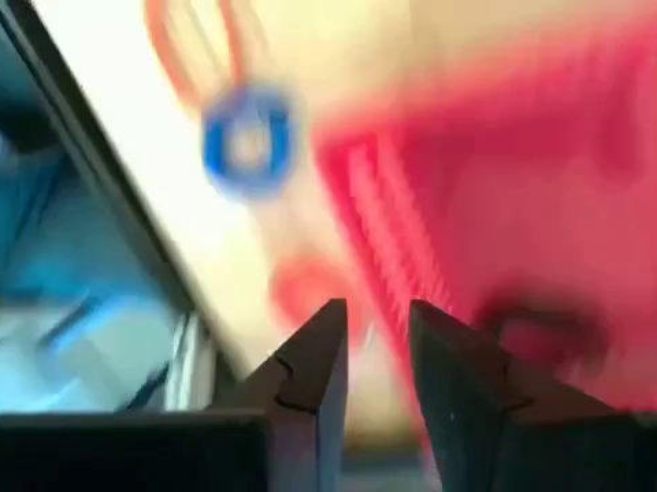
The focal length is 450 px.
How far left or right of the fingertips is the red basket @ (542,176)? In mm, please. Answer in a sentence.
The horizontal offset in the image from the tool tip to the red basket @ (542,176) is 71 millimeters right.
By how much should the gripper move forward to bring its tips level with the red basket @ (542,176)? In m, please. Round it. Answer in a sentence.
The forward distance from the fingertips along the gripper's axis to the red basket @ (542,176) is 0.08 meters.
